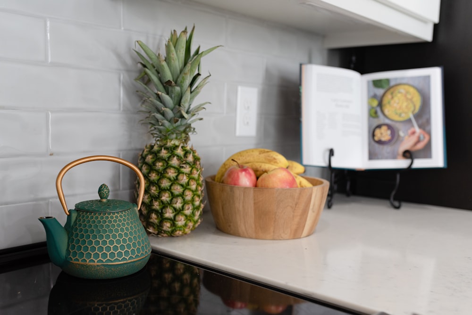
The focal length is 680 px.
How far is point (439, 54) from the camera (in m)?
1.62
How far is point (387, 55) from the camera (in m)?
1.72
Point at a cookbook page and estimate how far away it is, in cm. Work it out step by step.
Pixel: (331, 117)
Edges: (326, 66), (335, 167)
Size in pixels = √((335 − 326)² + (167 − 66)²) = 101 px
Real size ≈ 23.5 cm
Depth = focal length × real size / size in pixels = 680 × 23.5 / 101 = 158.2 cm
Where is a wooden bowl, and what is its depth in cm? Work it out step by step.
Pixel: (267, 209)
Edges: (210, 208), (322, 210)
Size in pixels = √((322 − 210)² + (210 − 208)²) = 112 px
Real size ≈ 20.5 cm
Depth = focal length × real size / size in pixels = 680 × 20.5 / 112 = 124.5 cm
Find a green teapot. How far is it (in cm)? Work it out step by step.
Pixel: (98, 232)
Edges: (97, 278), (98, 155)
Size in pixels = √((98 − 97)² + (278 − 155)²) = 123 px
Real size ≈ 19.3 cm
Depth = focal length × real size / size in pixels = 680 × 19.3 / 123 = 106.7 cm
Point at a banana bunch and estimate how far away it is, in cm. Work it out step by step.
Pixel: (264, 164)
Edges: (226, 160), (304, 169)
Size in pixels = √((304 − 226)² + (169 − 160)²) = 79 px
Real size ≈ 15.5 cm
Depth = focal length × real size / size in pixels = 680 × 15.5 / 79 = 133.4 cm
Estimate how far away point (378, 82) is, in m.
1.61
